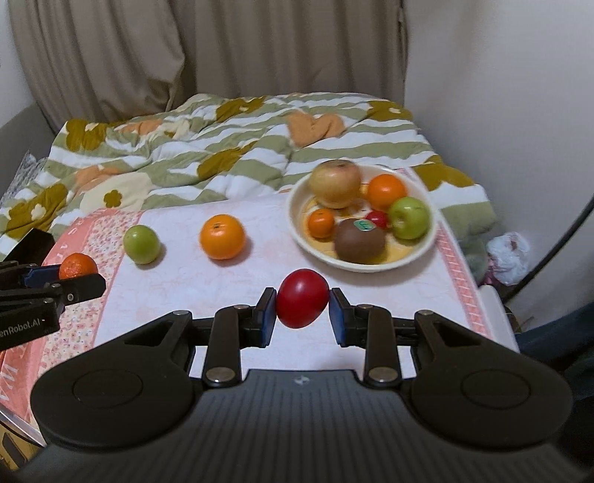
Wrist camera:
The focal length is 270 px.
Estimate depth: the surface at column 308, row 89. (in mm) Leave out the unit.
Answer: 1365
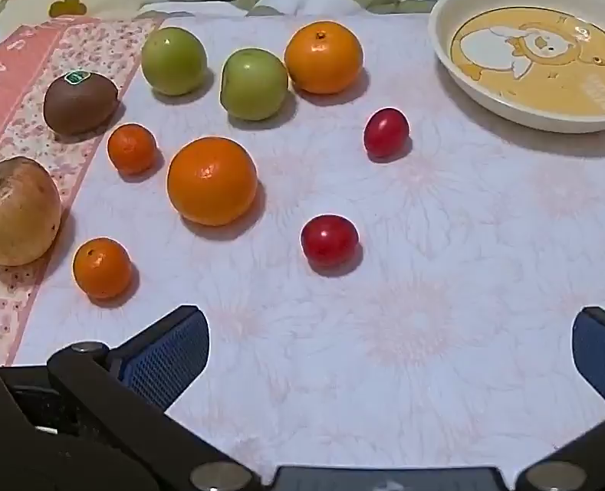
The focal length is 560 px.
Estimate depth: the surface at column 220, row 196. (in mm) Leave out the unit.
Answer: 346
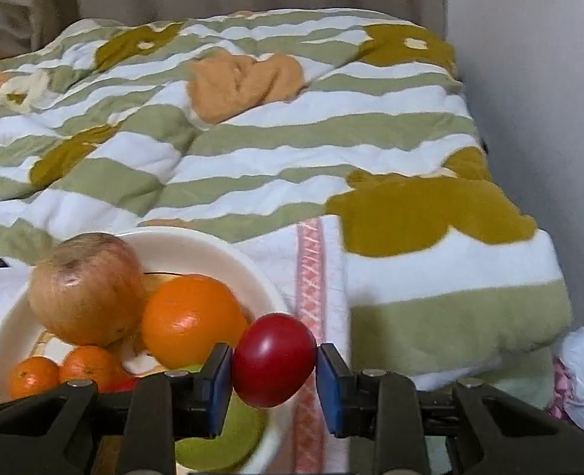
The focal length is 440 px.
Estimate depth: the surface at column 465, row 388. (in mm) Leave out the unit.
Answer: 88
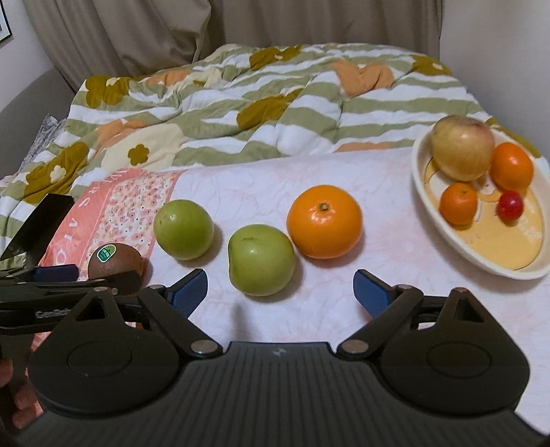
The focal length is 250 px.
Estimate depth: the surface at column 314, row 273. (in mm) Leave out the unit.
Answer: 200
